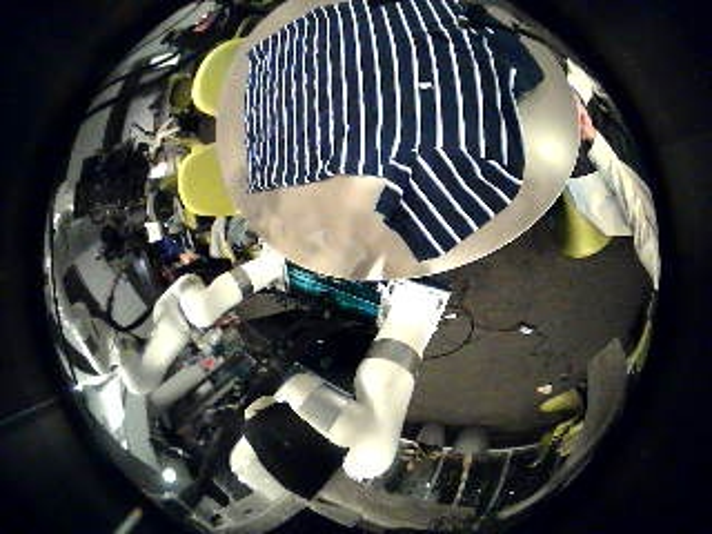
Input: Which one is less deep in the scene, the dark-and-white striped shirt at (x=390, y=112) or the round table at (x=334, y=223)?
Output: the dark-and-white striped shirt
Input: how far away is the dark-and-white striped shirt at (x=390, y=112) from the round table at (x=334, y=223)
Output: about 20.1 cm
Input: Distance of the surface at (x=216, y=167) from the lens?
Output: about 75.1 cm
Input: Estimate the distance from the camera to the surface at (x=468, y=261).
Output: about 21.3 cm
